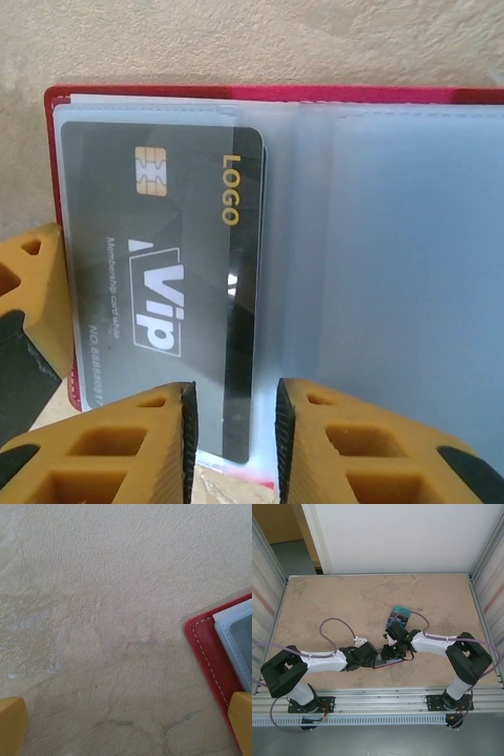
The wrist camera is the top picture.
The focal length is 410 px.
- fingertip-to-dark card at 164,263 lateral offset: Left by 0.02 m
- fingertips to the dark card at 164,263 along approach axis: 0.02 m
